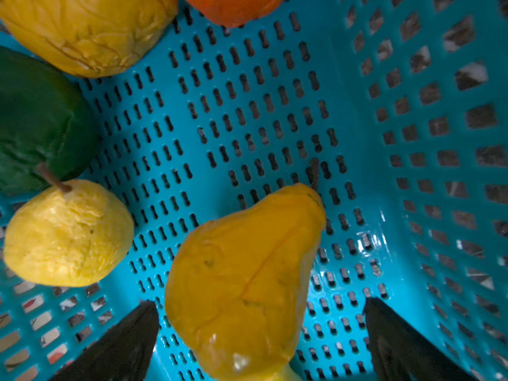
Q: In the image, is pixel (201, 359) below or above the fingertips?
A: In the image, pixel (201, 359) is below the fingertips.
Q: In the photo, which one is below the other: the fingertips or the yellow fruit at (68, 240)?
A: The fingertips appear below the yellow fruit at (68, 240) in the photo.
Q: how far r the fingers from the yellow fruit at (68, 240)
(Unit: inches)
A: Close to 3.9 in.
